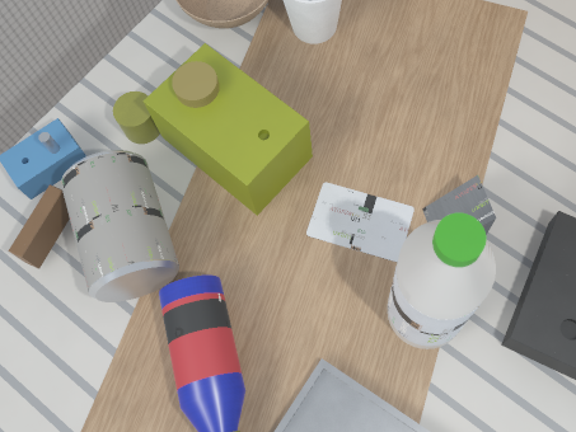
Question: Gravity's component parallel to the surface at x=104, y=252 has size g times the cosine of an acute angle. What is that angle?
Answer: 75 degrees

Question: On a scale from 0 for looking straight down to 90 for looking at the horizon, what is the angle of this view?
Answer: 20 degrees

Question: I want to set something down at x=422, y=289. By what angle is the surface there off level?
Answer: 64 degrees

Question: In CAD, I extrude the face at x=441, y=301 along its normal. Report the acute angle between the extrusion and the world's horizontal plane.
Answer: 26 degrees

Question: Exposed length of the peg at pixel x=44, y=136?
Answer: 1in

